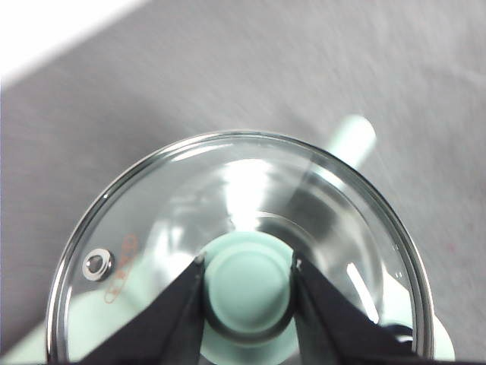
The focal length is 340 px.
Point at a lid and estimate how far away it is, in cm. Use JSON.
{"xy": [272, 189], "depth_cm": 17.4}
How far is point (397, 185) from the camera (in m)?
0.414
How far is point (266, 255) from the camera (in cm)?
11.0
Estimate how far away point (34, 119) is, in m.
0.424
